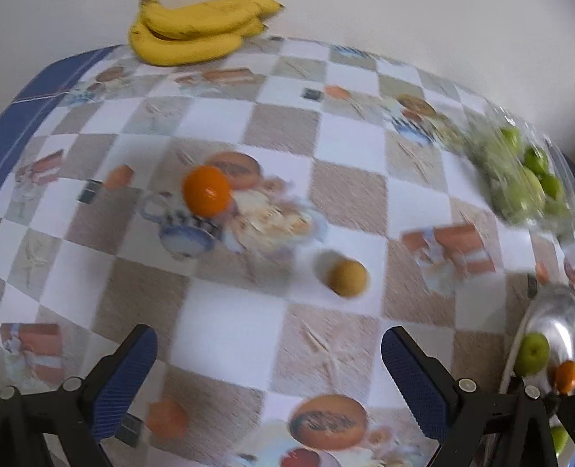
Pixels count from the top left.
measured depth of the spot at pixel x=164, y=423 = 0.128 meters.
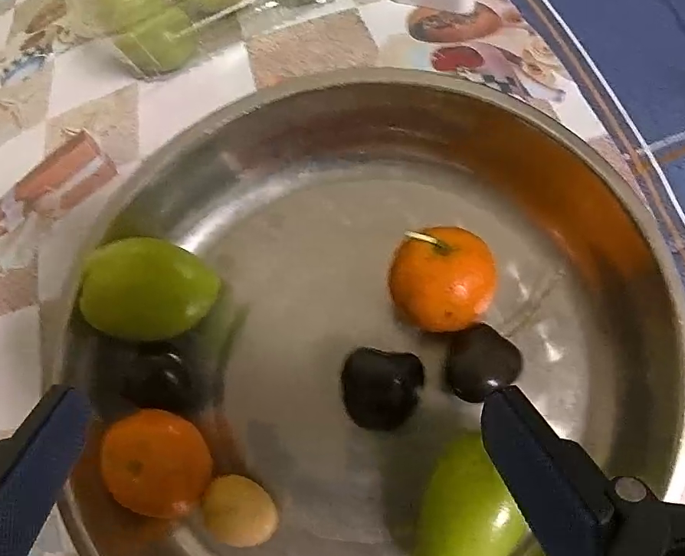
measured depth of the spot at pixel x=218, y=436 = 0.168 meters.
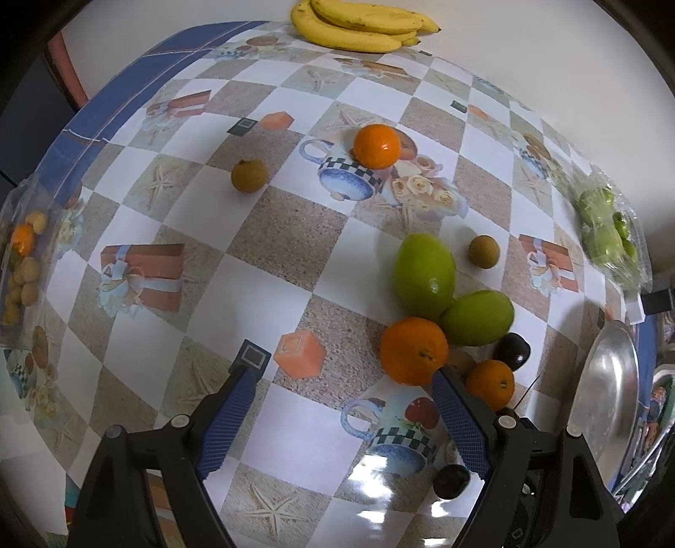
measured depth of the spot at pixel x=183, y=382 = 0.140 meters.
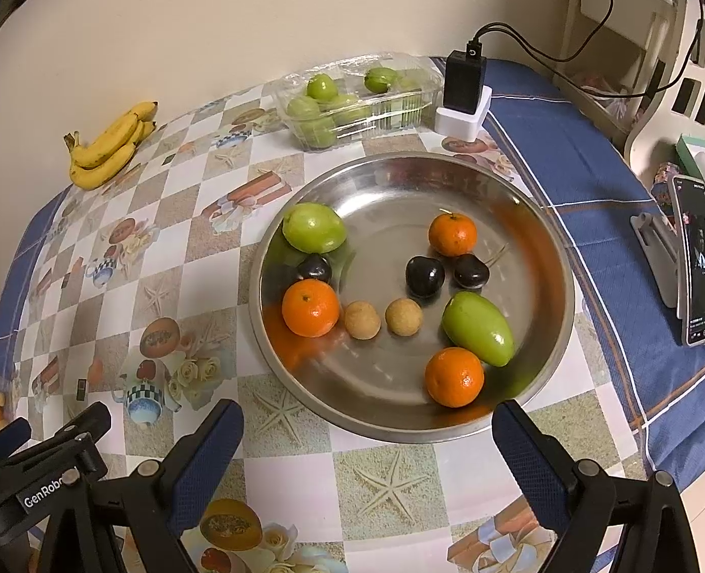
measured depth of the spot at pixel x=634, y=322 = 0.186 meters.
